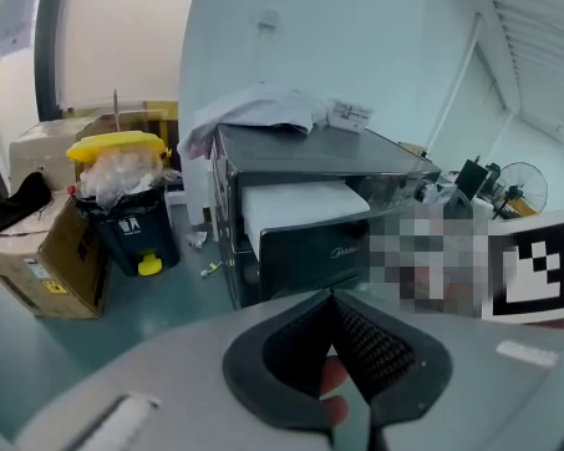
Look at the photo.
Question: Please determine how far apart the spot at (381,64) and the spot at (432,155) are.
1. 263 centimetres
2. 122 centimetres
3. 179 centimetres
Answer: 3

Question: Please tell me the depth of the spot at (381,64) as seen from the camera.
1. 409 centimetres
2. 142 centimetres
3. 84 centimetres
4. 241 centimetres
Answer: 3

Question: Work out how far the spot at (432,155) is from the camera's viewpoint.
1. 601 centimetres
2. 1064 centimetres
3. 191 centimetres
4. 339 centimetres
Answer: 3

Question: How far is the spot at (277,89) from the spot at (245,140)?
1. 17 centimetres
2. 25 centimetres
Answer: 1

